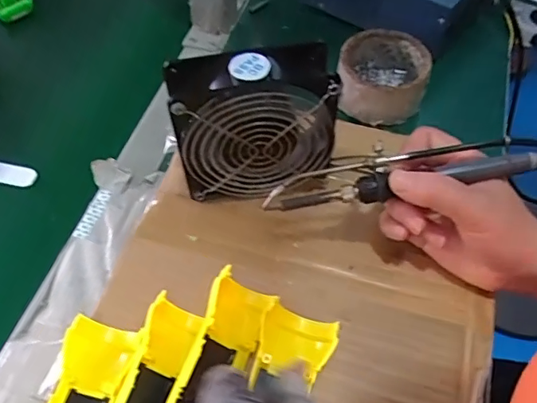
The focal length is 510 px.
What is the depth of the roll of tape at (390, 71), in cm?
48.9
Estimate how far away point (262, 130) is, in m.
0.374
